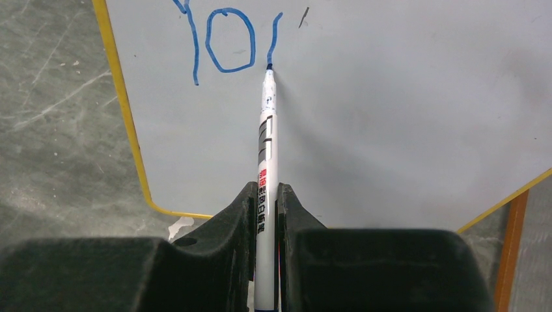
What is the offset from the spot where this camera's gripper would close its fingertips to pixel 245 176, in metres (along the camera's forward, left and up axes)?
(0.105, 0.026, -0.001)

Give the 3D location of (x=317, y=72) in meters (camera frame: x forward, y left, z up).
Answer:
(0.171, -0.022, 0.050)

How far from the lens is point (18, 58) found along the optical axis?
300mm

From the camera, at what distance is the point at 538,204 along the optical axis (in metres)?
0.405

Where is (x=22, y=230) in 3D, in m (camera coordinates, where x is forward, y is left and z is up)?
(0.286, 0.264, -0.077)

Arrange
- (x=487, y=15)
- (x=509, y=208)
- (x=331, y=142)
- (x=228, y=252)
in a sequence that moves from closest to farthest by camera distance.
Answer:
(x=228, y=252) < (x=487, y=15) < (x=331, y=142) < (x=509, y=208)

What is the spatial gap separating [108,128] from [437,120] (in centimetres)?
32.2

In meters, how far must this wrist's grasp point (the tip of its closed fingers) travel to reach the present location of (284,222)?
0.056

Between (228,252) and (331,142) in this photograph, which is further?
(331,142)

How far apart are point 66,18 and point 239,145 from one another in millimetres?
269

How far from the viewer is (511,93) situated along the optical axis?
0.181m

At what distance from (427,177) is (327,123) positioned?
0.382ft

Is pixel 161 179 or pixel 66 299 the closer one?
pixel 66 299

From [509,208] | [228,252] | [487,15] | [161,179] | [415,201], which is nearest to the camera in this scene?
[228,252]

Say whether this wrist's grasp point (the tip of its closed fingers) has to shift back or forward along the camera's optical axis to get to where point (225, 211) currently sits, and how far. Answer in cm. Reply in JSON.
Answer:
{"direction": "back", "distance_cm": 4.6}

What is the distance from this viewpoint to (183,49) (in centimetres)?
15.9

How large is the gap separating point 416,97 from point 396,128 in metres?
0.028

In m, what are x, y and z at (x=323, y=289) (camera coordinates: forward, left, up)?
(0.031, -0.005, -0.015)

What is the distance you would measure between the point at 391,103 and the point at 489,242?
333 millimetres

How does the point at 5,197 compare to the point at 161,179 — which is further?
the point at 5,197

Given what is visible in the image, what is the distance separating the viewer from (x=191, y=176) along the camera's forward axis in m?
0.250

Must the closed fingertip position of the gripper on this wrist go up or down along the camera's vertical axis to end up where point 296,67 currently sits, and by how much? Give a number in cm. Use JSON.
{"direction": "up", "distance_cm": 7.1}

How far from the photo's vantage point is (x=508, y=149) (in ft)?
0.724

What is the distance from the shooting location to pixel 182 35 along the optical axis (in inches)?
6.03

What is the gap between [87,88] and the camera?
30.9cm

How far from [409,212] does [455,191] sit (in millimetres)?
51

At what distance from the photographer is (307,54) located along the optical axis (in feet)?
0.530
